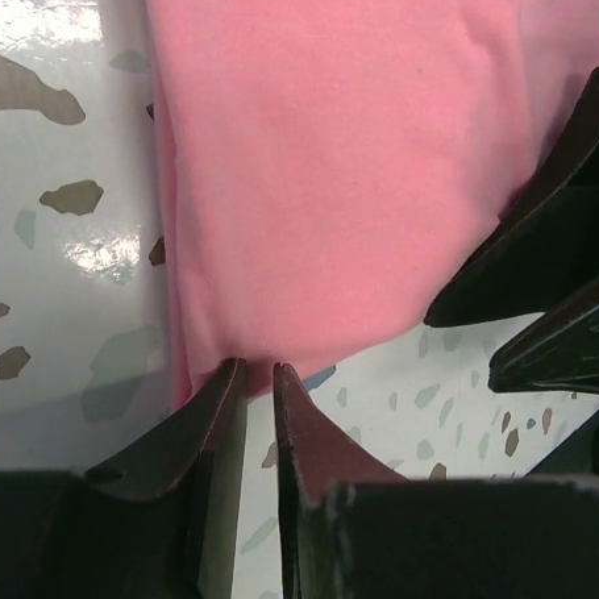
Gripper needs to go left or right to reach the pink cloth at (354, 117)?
right
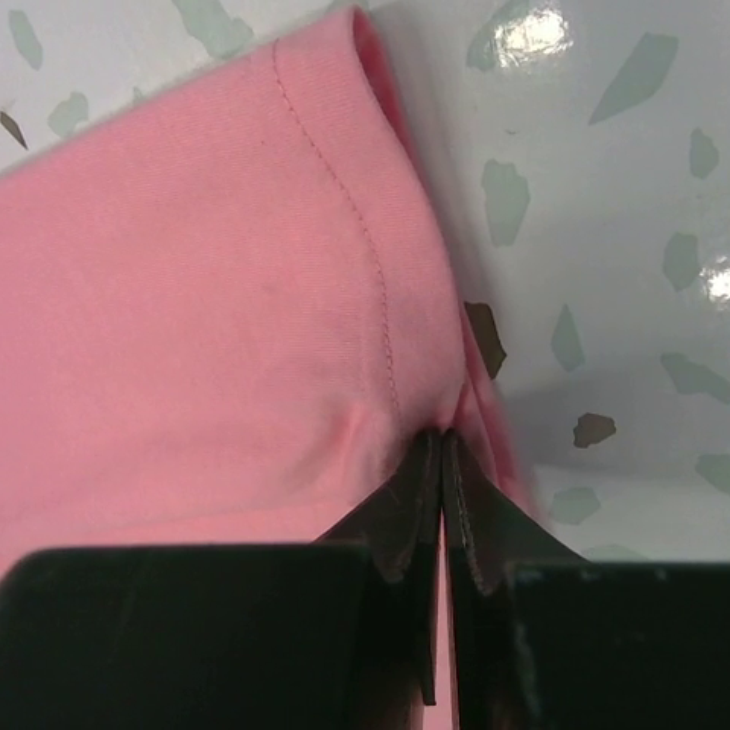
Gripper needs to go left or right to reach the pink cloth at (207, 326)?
left
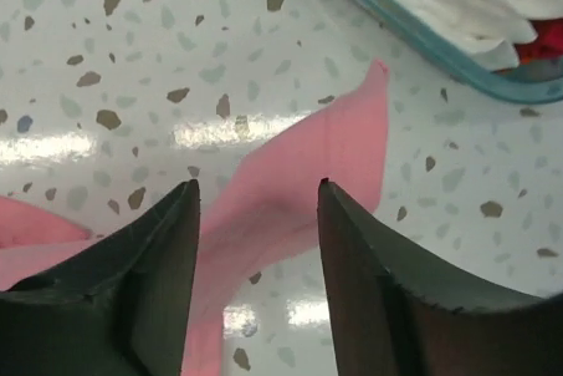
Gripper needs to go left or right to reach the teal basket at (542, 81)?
right
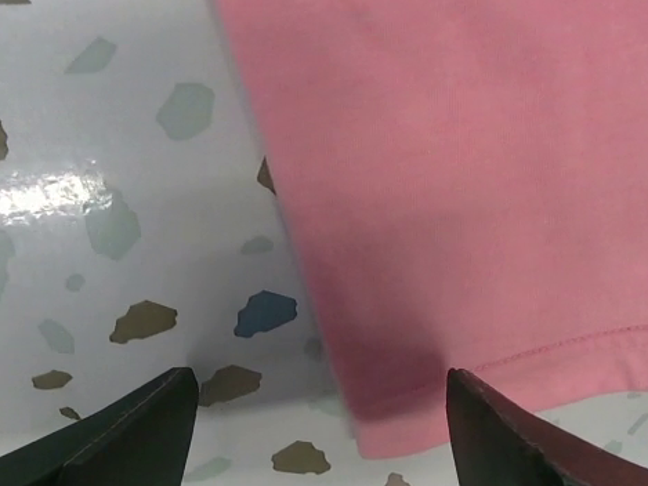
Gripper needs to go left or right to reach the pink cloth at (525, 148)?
right
